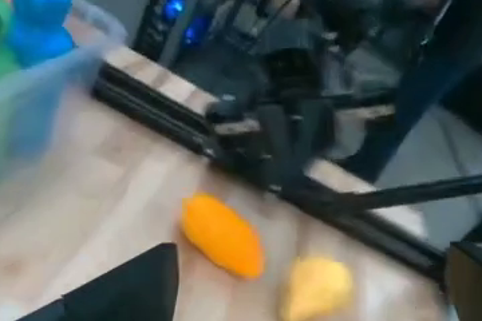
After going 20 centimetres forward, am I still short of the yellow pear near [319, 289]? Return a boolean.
true

